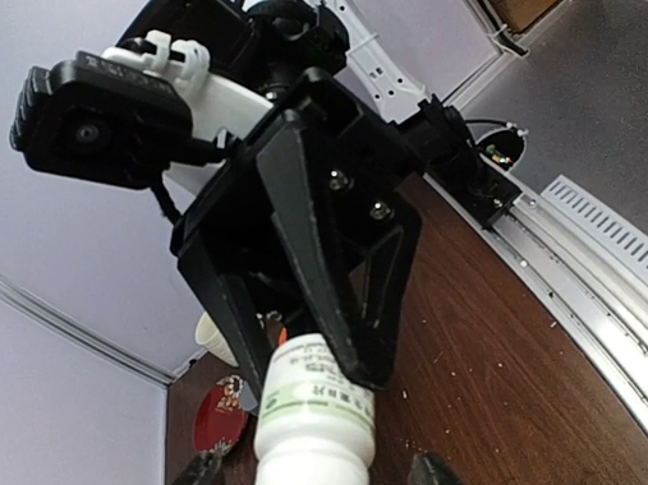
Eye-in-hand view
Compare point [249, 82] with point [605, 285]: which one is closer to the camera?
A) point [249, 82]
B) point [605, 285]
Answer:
A)
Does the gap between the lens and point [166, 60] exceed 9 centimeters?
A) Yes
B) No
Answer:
A)
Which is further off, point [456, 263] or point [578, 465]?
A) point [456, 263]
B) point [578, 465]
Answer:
A)
